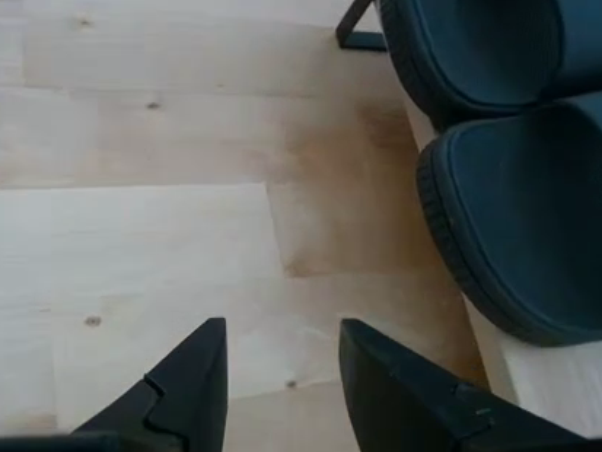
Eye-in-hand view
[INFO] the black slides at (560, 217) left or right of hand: Right
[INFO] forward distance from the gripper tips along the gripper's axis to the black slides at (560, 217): 7.1 centimetres
